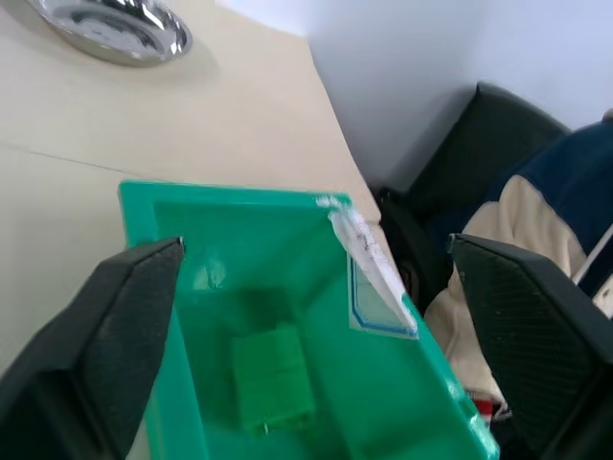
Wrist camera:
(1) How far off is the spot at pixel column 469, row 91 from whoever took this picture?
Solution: 84.4 cm
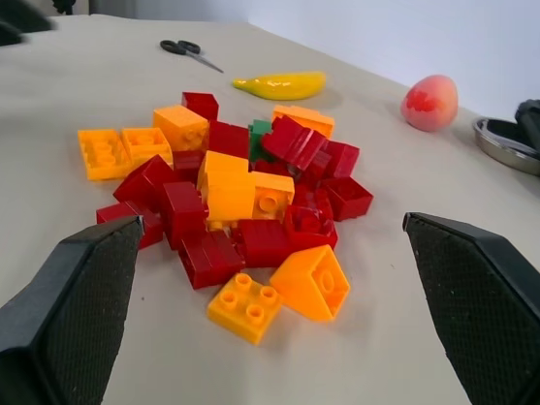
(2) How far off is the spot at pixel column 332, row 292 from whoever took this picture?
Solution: 22.6 cm
